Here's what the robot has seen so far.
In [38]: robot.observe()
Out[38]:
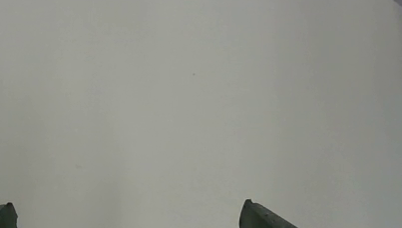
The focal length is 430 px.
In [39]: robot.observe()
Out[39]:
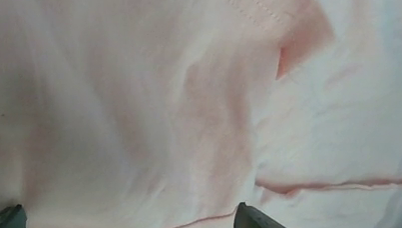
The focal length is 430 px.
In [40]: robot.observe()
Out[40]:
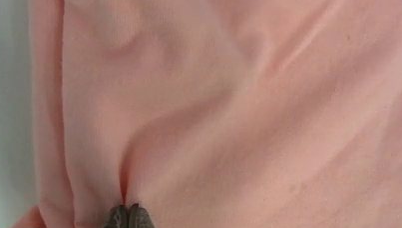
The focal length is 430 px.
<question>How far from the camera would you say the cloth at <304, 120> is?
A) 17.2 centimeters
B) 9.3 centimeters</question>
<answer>A</answer>
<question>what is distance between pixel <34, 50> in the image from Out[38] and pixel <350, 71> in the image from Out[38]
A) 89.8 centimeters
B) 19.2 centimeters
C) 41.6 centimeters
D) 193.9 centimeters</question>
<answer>C</answer>
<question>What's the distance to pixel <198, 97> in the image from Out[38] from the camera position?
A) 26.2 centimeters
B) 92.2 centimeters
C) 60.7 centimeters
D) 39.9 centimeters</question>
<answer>D</answer>
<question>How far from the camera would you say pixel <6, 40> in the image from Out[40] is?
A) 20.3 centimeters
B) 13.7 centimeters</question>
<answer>B</answer>
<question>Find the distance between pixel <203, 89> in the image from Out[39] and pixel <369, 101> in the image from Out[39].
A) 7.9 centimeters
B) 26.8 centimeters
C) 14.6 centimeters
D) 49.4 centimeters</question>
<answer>C</answer>
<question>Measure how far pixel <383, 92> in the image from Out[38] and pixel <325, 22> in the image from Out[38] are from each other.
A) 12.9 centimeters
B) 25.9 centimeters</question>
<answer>A</answer>
